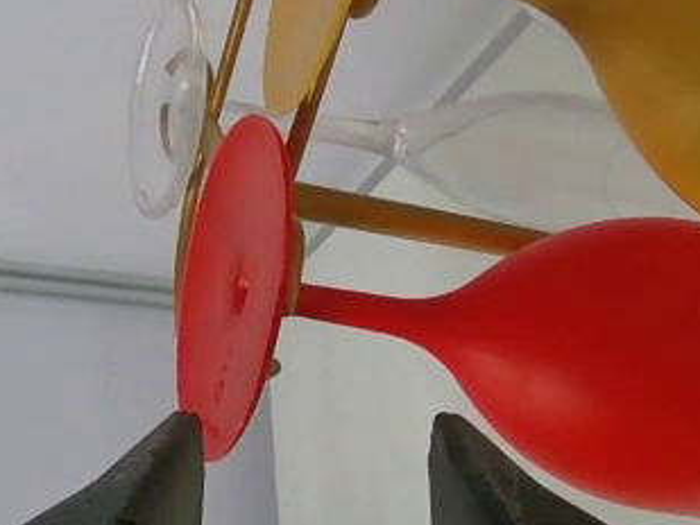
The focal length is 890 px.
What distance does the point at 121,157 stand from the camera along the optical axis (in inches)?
33.17

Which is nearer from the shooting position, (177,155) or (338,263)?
(177,155)

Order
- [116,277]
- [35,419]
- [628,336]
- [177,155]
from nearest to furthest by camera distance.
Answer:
[628,336], [177,155], [35,419], [116,277]

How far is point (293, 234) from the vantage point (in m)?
0.170

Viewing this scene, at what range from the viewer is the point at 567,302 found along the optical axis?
0.673 ft

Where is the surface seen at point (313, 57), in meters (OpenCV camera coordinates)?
(-0.006, -0.035, 0.154)

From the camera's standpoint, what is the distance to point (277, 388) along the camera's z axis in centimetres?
102.8

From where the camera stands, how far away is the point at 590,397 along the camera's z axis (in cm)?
20.3

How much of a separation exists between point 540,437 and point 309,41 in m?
0.111

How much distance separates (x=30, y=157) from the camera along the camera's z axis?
82.6 cm

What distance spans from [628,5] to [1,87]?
0.664 metres

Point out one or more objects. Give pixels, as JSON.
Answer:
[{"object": "red wine glass", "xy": [680, 372]}]

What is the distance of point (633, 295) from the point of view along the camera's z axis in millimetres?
205

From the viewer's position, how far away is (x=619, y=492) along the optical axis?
0.217 meters

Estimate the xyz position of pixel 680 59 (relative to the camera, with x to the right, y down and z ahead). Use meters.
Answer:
(0.062, -0.038, 0.171)

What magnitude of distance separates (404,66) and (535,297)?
22.90 inches

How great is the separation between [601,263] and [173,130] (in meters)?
0.141

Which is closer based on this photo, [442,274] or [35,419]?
[442,274]
